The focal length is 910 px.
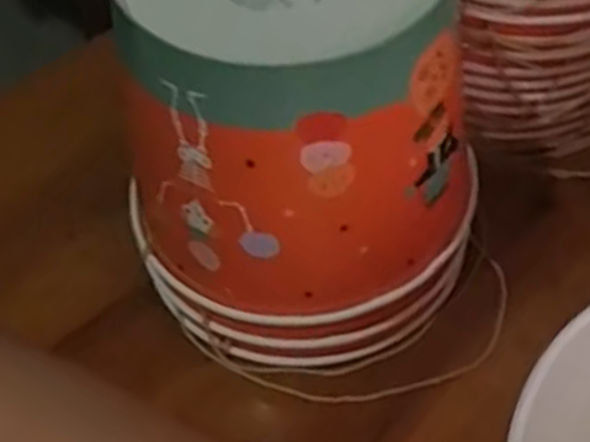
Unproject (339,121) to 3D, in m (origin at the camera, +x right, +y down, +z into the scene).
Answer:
(0.016, -0.036, 0.325)

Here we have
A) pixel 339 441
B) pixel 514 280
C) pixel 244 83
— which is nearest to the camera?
pixel 244 83

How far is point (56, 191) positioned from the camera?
471 mm

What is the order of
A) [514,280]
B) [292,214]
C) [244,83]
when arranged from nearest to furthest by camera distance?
1. [244,83]
2. [292,214]
3. [514,280]

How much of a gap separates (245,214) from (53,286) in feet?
0.45

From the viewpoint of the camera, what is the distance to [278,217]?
1.167ft

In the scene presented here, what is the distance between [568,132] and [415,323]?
0.15 m

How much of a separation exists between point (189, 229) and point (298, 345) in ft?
0.25

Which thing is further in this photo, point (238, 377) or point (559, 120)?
point (559, 120)

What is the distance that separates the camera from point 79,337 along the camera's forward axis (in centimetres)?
44.0

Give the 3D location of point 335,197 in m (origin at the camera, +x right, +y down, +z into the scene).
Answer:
(0.016, -0.009, 0.348)

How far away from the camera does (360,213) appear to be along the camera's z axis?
0.36 metres

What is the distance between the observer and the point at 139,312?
442 mm

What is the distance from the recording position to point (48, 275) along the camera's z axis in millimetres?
454

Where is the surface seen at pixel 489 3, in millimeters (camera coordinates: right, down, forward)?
(91, -103, 420)

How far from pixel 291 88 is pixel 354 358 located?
16.0 centimetres

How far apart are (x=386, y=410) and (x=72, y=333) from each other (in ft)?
0.50

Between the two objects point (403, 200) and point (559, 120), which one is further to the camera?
point (559, 120)

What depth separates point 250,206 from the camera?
0.35 m

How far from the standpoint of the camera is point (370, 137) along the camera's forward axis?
0.34m

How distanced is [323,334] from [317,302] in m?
0.02

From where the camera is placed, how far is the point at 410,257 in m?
0.39

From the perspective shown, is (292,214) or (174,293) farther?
(174,293)
